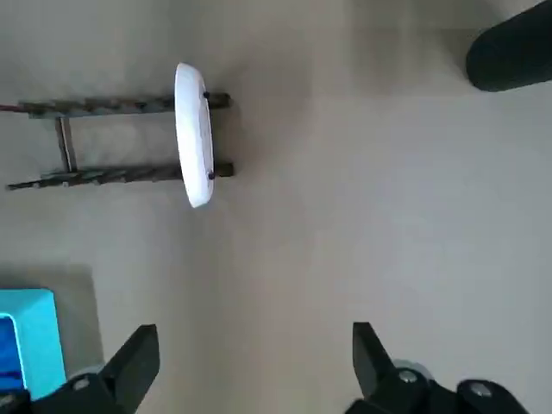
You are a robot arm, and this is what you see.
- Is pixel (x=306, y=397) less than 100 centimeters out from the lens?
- yes
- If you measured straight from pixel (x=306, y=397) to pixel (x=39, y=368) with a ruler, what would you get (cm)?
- Straight line: 46.5 centimeters.
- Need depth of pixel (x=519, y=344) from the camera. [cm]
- That's 61.7 centimeters.
